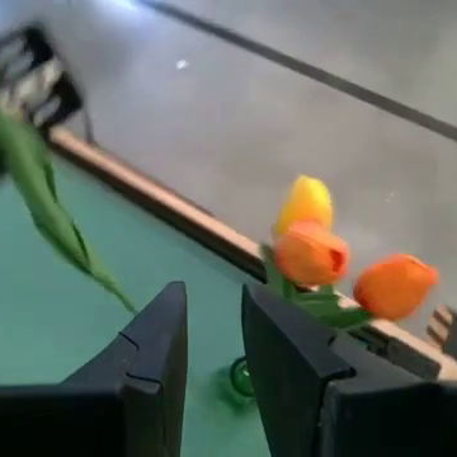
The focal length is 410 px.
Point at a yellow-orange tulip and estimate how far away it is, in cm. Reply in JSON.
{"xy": [309, 205], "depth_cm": 23.2}
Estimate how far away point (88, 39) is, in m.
2.062
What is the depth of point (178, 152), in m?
1.714
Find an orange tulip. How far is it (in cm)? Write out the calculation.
Location: (396, 281)
Opposite edges: (373, 313), (414, 258)
Span in the image = sqrt((414 - 373)**2 + (313 - 258)**2) = 69 px
Real span ~ 3.9 cm
Distance = focal length * real span / span in the image = 410 * 3.9 / 69 = 23.2 cm
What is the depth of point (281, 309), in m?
0.088
